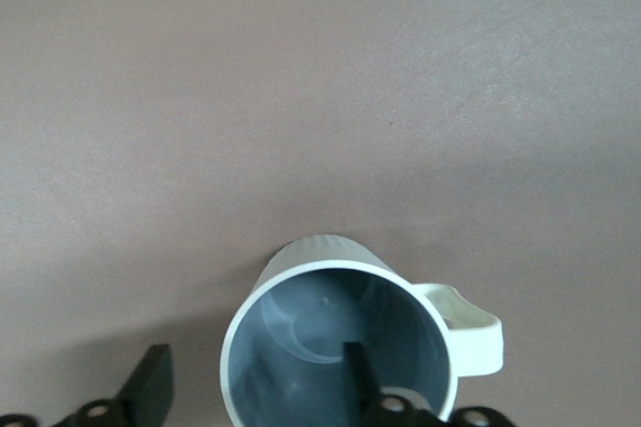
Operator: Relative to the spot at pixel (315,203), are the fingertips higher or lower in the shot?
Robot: The fingertips are lower in the shot.
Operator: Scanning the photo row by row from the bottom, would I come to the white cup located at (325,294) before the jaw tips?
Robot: No.
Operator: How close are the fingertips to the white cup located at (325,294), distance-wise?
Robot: 8.1 cm, roughly.
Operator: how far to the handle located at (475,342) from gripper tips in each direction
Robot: 8.5 cm to the right, 0.6 cm up and 0.3 cm forward from the fingertips.
